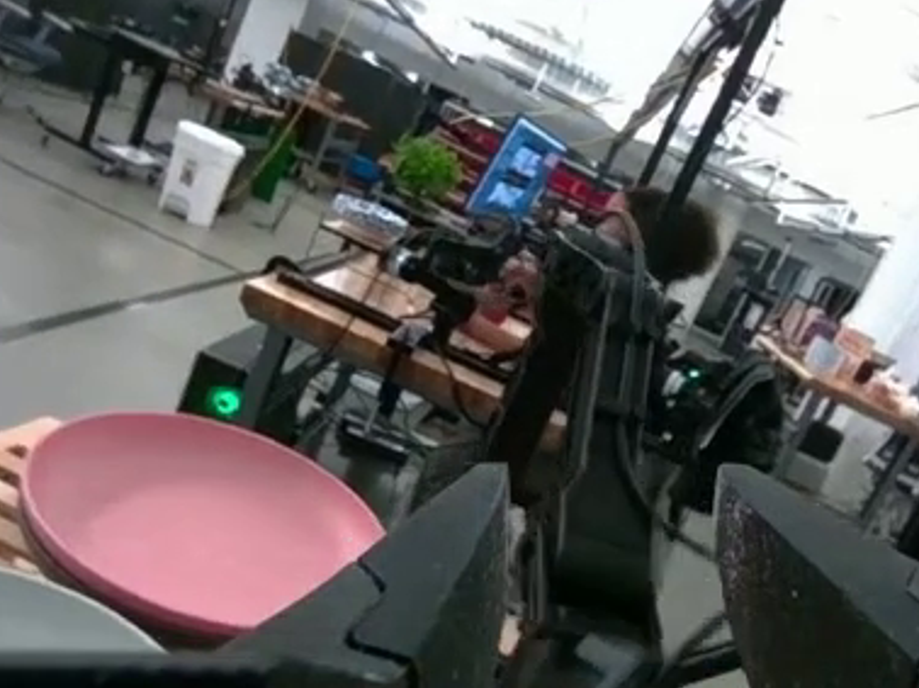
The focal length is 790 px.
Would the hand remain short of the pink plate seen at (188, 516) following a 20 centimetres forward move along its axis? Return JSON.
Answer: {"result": true}
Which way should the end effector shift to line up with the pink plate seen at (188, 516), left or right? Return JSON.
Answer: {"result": "left"}
